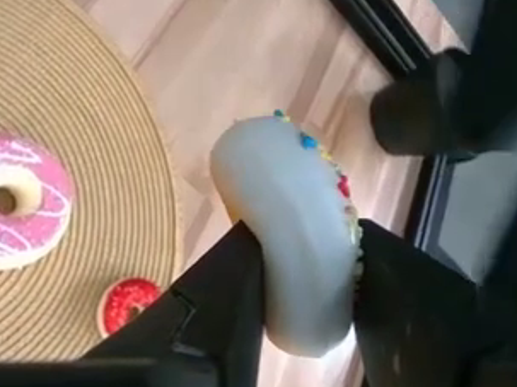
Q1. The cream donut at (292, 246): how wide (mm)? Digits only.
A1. 17

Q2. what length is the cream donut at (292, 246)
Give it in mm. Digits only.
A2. 44

